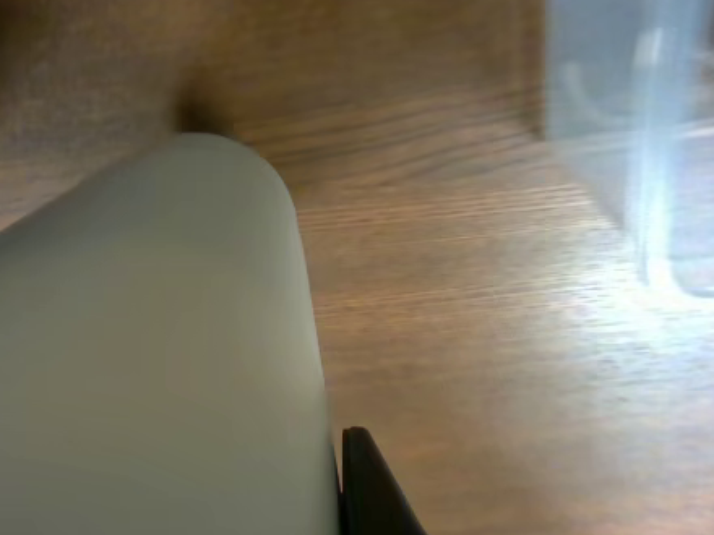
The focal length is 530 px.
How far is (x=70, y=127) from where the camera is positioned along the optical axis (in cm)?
20.4

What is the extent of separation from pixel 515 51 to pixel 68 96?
172 mm

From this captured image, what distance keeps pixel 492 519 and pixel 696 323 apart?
17.6cm

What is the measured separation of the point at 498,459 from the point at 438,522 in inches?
2.62

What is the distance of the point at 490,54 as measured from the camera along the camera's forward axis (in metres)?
0.203

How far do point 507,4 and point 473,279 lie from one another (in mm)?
117

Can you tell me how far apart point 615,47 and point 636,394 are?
0.189 meters

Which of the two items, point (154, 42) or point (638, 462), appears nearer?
point (154, 42)

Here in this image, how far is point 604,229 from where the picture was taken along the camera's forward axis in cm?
24.2

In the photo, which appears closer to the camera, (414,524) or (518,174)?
(414,524)

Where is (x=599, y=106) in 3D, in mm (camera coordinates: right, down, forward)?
(97, -65, 214)

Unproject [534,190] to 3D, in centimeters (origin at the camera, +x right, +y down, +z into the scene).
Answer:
(7.7, -3.3, 23.1)

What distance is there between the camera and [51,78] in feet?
0.639

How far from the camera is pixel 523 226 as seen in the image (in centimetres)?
23.9

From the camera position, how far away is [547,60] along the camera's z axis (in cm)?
20.4

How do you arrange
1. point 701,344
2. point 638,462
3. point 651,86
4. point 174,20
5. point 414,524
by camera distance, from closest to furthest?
point 414,524, point 174,20, point 651,86, point 701,344, point 638,462

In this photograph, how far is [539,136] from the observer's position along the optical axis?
21.9cm

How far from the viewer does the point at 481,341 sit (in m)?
0.271

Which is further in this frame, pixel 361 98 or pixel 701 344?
pixel 701 344

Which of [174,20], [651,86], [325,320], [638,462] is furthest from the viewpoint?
[638,462]

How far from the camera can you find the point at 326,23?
0.193 m

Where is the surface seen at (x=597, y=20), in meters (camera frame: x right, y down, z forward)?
(0.090, -0.092, 0.198)

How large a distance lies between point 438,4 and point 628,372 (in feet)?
0.703
